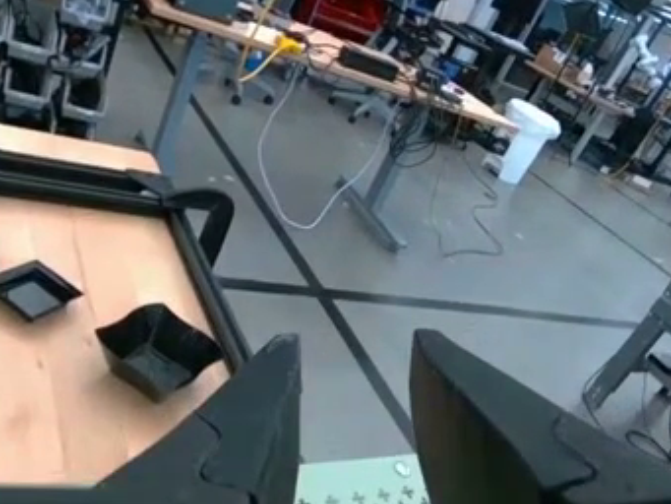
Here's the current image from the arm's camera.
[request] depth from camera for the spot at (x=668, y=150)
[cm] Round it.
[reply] 611 cm
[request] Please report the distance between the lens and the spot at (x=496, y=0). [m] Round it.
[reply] 5.53 m
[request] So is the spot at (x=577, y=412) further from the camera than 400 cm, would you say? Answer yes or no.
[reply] no
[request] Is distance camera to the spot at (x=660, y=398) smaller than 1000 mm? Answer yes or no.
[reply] no
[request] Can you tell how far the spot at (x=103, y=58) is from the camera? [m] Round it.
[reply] 2.17 m
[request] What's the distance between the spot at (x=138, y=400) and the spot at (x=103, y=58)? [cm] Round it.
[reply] 196 cm
